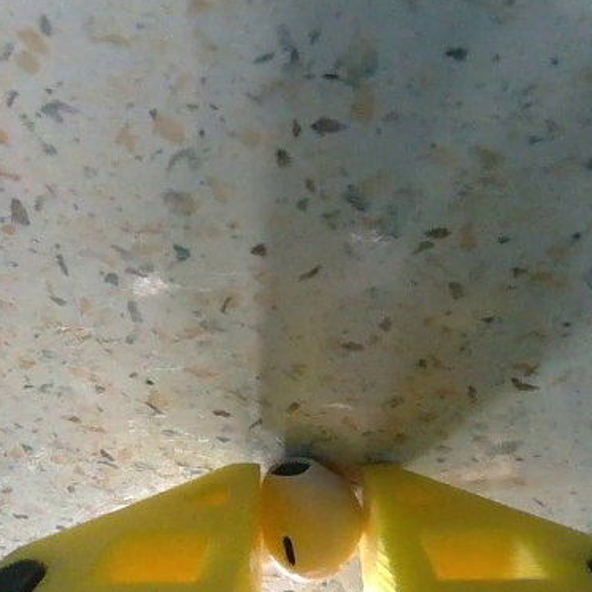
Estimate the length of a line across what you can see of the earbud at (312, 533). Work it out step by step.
True span ≈ 1.6 cm
Opposite edges: (312, 461), (312, 578)
Span in pixels = 578 - 461 = 117 px
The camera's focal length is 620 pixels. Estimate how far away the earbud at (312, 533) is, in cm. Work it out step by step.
Depth = focal length * true span / span in pixels = 620 * 1.6 / 117 = 8.5 cm
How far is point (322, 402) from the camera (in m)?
0.083
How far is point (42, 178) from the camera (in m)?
0.066
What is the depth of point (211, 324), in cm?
7.6
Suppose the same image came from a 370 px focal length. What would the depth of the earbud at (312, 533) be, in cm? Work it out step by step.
Depth = focal length * true span / span in pixels = 370 * 1.6 / 117 = 5.1 cm
